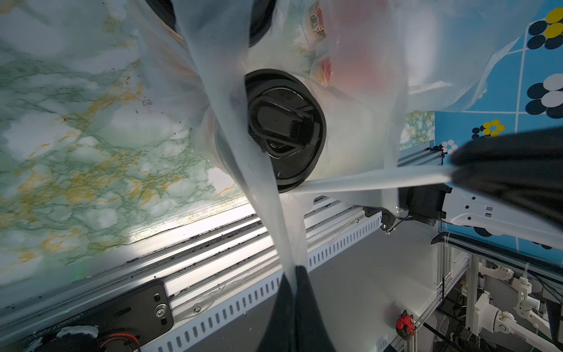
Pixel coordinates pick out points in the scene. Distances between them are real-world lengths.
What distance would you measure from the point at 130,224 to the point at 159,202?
0.038 metres

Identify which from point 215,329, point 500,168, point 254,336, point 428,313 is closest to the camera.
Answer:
point 500,168

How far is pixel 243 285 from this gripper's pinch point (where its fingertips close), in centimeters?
29.3

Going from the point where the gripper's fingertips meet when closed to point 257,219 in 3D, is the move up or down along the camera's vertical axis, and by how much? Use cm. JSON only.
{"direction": "down", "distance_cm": 3.8}

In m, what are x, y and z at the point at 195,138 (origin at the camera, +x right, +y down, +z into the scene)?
(-0.133, -0.035, 0.276)

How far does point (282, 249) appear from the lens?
9.5 centimetres

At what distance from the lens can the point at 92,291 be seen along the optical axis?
23.4 centimetres

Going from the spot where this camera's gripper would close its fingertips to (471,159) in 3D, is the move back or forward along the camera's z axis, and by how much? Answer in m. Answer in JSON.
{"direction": "back", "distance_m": 0.026}

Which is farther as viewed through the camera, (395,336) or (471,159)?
(395,336)

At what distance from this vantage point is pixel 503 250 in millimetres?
584

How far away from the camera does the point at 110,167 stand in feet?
0.758

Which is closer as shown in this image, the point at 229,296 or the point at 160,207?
the point at 160,207

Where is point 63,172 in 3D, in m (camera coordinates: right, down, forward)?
(-0.244, 0.008, 0.212)

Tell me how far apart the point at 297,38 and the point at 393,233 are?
53.6 centimetres

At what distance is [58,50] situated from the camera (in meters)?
0.201

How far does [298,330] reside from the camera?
0.207 feet

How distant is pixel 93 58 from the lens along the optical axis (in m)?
0.215

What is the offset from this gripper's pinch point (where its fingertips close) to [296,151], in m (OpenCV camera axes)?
(0.005, -0.060, 0.055)

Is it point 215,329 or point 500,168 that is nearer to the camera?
point 500,168

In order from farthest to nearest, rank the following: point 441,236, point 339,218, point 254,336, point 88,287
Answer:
point 441,236
point 339,218
point 254,336
point 88,287

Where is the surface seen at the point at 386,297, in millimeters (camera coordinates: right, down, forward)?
(287, 369, 586)

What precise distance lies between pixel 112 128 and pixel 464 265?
1310mm

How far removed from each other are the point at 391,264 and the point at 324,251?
286 millimetres

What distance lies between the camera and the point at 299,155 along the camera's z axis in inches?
6.06

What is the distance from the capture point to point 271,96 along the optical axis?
0.137m

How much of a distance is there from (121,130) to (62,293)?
0.597 ft

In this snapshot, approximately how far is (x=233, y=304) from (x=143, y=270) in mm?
151
